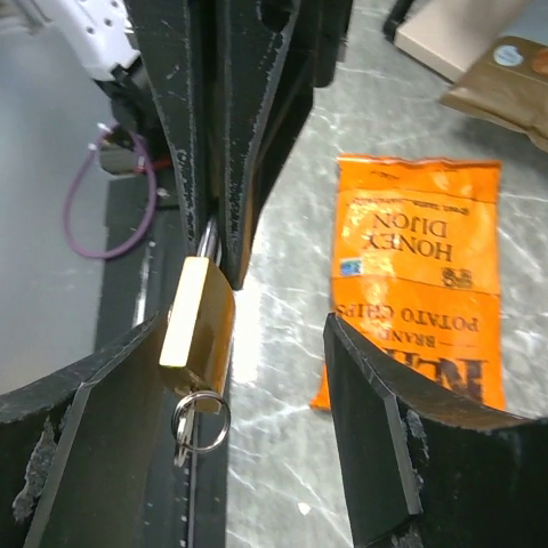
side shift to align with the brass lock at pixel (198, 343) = left: 0.01 m
